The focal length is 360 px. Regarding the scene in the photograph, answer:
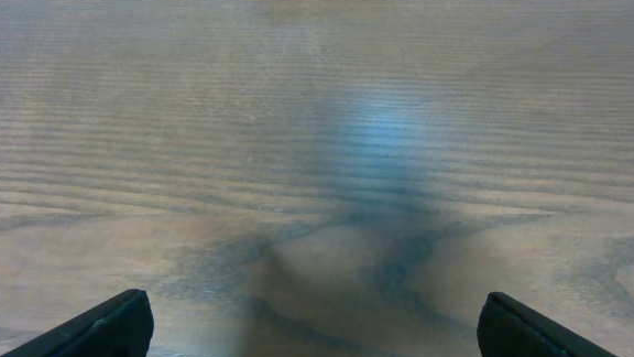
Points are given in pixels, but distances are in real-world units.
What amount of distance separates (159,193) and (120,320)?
13.8cm

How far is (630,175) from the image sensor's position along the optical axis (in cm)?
21.1

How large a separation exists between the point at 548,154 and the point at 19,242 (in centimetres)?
31.2

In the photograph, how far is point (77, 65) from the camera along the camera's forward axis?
251 mm

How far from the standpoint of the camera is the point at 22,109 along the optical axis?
23.5 centimetres

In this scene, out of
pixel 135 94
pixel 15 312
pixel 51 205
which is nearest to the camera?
pixel 15 312

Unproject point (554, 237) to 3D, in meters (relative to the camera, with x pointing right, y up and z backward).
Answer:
(0.130, -0.032, -0.195)

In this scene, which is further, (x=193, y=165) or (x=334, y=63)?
(x=334, y=63)

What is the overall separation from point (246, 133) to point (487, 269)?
159 millimetres

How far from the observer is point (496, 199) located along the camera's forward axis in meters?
0.205

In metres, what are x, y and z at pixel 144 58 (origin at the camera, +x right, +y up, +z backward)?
(-0.123, 0.085, -0.253)

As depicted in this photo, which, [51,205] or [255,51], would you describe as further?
[255,51]

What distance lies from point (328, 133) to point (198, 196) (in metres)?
0.087

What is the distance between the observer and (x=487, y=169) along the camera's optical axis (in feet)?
0.701

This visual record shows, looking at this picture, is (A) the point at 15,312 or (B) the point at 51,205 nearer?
(A) the point at 15,312

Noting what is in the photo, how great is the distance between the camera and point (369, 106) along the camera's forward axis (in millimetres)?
234

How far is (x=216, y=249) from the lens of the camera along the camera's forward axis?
0.193 m

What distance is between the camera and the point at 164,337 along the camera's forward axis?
174 mm

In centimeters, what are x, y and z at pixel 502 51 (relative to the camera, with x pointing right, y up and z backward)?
(13.2, 9.0, -25.5)

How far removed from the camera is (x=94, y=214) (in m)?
0.202

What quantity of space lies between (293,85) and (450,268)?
0.150 metres

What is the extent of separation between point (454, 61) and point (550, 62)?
0.222 ft

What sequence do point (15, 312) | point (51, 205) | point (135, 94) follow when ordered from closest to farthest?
point (15, 312), point (51, 205), point (135, 94)
